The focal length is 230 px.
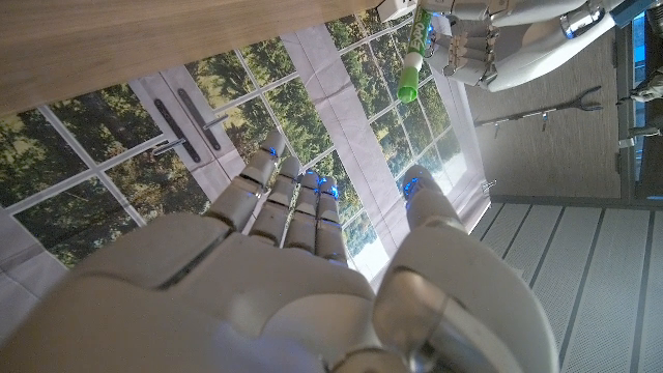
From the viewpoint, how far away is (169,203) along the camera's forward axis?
45.4cm

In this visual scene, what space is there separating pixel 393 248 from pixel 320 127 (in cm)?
43.2

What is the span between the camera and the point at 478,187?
3.391ft

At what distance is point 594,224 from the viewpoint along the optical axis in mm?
1507

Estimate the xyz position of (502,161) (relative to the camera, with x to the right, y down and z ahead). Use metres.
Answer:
(1.351, -0.251, 1.871)

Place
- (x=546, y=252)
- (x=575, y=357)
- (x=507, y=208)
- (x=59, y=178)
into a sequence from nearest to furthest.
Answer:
1. (x=59, y=178)
2. (x=575, y=357)
3. (x=546, y=252)
4. (x=507, y=208)

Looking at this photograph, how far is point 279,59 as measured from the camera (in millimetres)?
563

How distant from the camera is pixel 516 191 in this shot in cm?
193.1

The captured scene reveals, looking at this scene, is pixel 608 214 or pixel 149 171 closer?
pixel 149 171

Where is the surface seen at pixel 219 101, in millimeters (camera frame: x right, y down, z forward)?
(-248, -185, 495)

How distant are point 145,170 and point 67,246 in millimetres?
157

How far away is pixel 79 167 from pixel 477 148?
124.6 cm

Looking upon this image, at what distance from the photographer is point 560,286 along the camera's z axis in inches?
51.75

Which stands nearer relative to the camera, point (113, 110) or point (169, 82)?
point (113, 110)

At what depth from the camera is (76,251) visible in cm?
38.8

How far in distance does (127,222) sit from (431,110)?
92.4 centimetres

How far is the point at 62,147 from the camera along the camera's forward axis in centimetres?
37.5
